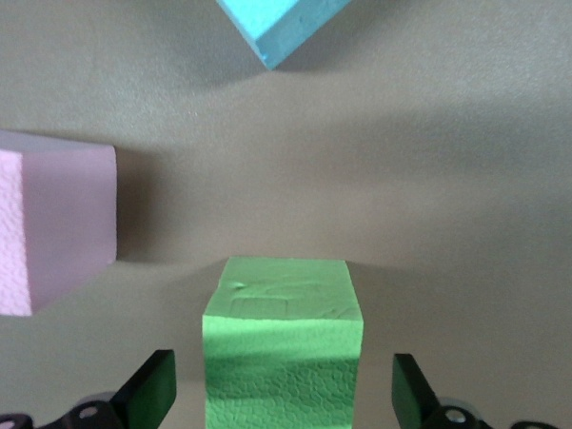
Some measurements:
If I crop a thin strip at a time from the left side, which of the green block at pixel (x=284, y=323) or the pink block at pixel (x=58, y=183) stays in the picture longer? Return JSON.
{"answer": "the green block"}
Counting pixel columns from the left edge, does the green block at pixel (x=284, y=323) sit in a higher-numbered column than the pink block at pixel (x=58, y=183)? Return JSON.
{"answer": "yes"}
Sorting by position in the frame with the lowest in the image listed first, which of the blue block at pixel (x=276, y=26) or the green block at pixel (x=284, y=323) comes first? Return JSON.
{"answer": "the green block"}
